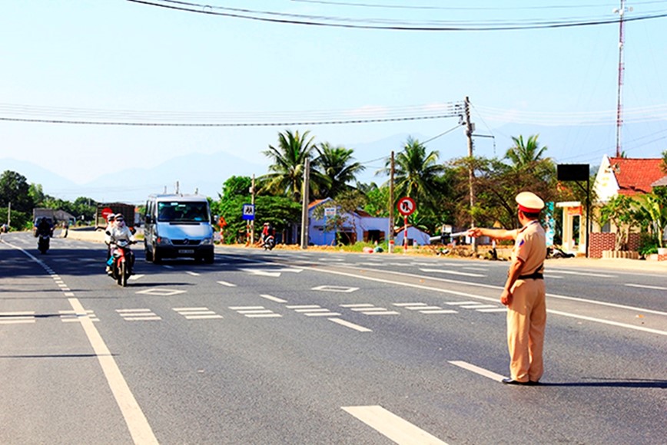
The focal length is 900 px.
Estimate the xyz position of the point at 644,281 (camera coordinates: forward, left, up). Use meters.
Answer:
(21.81, -7.51, -1.44)

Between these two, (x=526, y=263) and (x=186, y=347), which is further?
(x=186, y=347)

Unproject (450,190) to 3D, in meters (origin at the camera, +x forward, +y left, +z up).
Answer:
(75.06, -9.74, 2.65)

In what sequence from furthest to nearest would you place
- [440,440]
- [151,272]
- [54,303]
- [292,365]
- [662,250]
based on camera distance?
1. [662,250]
2. [151,272]
3. [54,303]
4. [292,365]
5. [440,440]

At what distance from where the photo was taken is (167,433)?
6266 millimetres

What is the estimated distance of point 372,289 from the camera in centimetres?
1894

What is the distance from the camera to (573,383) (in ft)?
27.2

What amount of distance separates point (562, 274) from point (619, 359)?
15220mm

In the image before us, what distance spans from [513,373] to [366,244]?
47.7 meters

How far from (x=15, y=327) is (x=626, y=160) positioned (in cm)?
4431

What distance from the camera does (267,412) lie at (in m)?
6.93

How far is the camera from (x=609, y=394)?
25.4 feet

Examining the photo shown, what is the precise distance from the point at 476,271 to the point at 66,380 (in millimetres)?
18966

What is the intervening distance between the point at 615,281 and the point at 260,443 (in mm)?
17217

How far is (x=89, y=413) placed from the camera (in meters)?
6.92

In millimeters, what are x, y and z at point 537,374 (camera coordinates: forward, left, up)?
(8094, -1828, -1360)

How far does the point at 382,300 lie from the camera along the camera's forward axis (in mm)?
16531

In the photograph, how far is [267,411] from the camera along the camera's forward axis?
22.9ft

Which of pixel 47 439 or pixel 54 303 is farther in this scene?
pixel 54 303

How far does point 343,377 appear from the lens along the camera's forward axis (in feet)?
27.8

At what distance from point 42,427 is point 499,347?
579 centimetres

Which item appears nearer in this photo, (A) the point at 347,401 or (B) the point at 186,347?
(A) the point at 347,401

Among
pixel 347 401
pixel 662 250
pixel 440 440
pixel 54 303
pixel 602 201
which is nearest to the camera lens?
pixel 440 440
